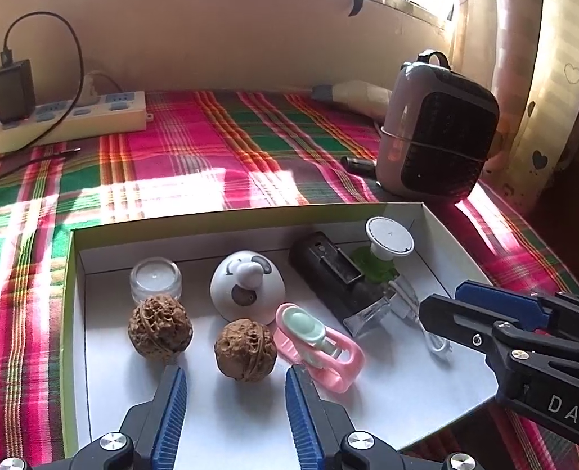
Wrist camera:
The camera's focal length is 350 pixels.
Question: Work out how far point (165, 32) is from point (363, 450).
(A) 1890 millimetres (B) 3675 millimetres (C) 972 millimetres (D) 500 millimetres
Answer: (D)

Question: Would you say point (236, 212) or point (165, 32) is farther from the camera?
(A) point (236, 212) (B) point (165, 32)
Answer: (B)

Question: If you measured from the camera, how much farther would point (191, 145) be than point (218, 446)?
(A) 203 millimetres (B) 289 millimetres
Answer: (A)

Question: From this vantage point, how far off is point (363, 450)?
(A) 233 millimetres (B) 128 millimetres (C) 71 millimetres
Answer: (C)

Question: How far is point (236, 212) away from point (71, 221)?
(A) 122 millimetres (B) 32 millimetres (C) 62 millimetres
Answer: (A)

